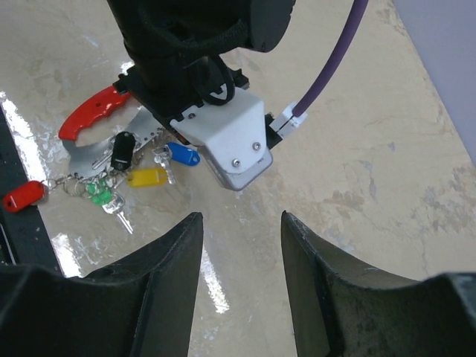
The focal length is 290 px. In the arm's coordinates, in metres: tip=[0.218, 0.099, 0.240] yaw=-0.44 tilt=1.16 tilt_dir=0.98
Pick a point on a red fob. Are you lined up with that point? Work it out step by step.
Red fob: pixel (27, 195)
Spot straight below the gripper: (181, 242)
Offset right in the picture ≈ -0.170 m
Offset up in the picture ≈ 0.047 m
Picture right, in the arm's axes = (cos(yaw), sin(yaw)) = (cos(-0.44), sin(-0.44)) = (0.905, -0.426)
Picture up, in the arm's axes = (-sin(yaw), cos(yaw)) = (0.426, 0.905)
Move = offset right × picture right + offset up × picture up = -0.170 × (0.905, -0.426) + 0.047 × (0.426, 0.905) = (-0.134, 0.115) m
Target = tip + move = (0.218, 0.099) + (-0.134, 0.115) = (0.084, 0.214) m
Length of the move = √((-0.134)² + 0.115²) = 0.177 m
Lined up (within 0.02 m)? 0.177 ≥ 0.02, so no
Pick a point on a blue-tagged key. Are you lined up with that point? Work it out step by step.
Blue-tagged key: pixel (184, 155)
Spot straight below the gripper: (181, 242)
Offset right in the picture ≈ -0.003 m
Offset up in the picture ≈ 0.110 m
Picture right, in the arm's axes = (cos(yaw), sin(yaw)) = (cos(-0.44), sin(-0.44)) = (0.905, -0.426)
Picture up, in the arm's axes = (-sin(yaw), cos(yaw)) = (0.426, 0.905)
Move = offset right × picture right + offset up × picture up = -0.003 × (0.905, -0.426) + 0.110 × (0.426, 0.905) = (0.044, 0.101) m
Target = tip + move = (0.218, 0.099) + (0.044, 0.101) = (0.262, 0.200) m
Length of the move = √(0.044² + 0.101²) = 0.110 m
Lined up (within 0.02 m)? 0.110 ≥ 0.02, so no
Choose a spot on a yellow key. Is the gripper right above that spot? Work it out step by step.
Yellow key: pixel (144, 178)
Spot straight below the gripper: (181, 242)
Offset right in the picture ≈ -0.050 m
Offset up in the picture ≈ 0.077 m
Picture right, in the arm's axes = (cos(yaw), sin(yaw)) = (cos(-0.44), sin(-0.44)) = (0.905, -0.426)
Picture up, in the arm's axes = (-sin(yaw), cos(yaw)) = (0.426, 0.905)
Move = offset right × picture right + offset up × picture up = -0.050 × (0.905, -0.426) + 0.077 × (0.426, 0.905) = (-0.012, 0.091) m
Target = tip + move = (0.218, 0.099) + (-0.012, 0.091) = (0.206, 0.190) m
Length of the move = √((-0.012)² + 0.091²) = 0.092 m
Lined up (within 0.02 m)? 0.092 ≥ 0.02, so no
